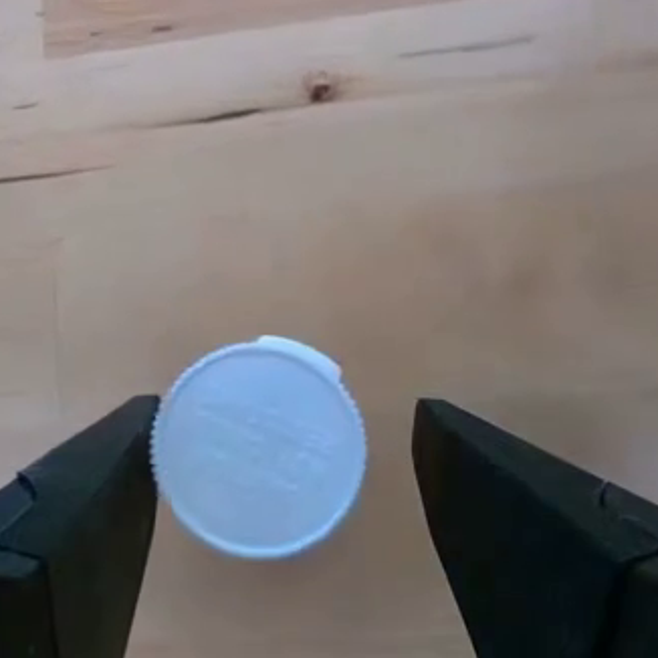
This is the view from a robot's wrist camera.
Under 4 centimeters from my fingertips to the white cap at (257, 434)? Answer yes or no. yes
